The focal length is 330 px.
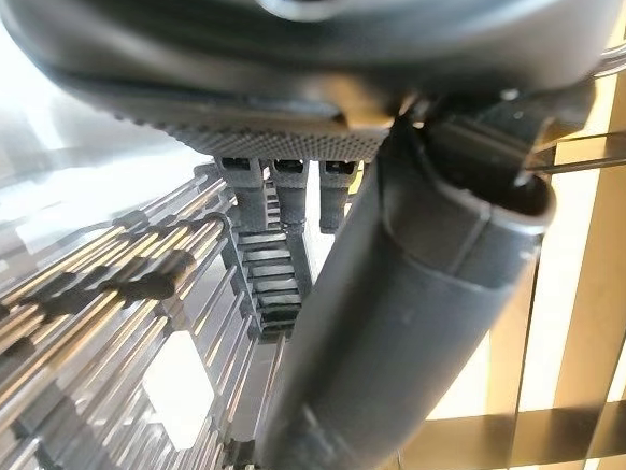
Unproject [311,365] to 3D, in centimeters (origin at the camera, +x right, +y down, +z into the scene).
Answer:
(0.0, 2.7, 6.6)

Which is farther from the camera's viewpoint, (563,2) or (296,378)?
(296,378)

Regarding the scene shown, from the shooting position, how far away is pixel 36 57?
5.2cm

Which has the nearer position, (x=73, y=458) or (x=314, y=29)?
(x=314, y=29)

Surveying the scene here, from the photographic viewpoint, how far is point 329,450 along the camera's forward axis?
0.068 m

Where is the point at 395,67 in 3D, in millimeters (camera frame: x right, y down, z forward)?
(11, -23, 46)

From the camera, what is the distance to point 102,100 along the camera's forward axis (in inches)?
2.27

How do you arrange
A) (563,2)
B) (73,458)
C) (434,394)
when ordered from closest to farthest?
(563,2)
(434,394)
(73,458)

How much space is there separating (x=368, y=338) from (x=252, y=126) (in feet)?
0.150

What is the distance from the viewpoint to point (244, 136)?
74mm

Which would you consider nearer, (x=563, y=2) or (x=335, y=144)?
(x=563, y=2)

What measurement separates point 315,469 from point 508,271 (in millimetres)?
60

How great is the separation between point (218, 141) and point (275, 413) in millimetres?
66

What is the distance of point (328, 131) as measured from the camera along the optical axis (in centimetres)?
6.5

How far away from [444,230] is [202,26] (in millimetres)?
43

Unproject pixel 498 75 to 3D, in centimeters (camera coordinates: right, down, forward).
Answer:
(2.6, -2.2, 4.6)

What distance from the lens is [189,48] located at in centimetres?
4.7

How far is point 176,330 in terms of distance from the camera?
0.880 ft

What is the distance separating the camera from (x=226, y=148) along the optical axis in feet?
0.281

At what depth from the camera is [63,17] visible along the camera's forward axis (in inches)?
1.78

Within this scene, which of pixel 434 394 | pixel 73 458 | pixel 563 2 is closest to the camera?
pixel 563 2

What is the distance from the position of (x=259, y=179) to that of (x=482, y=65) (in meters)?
0.095
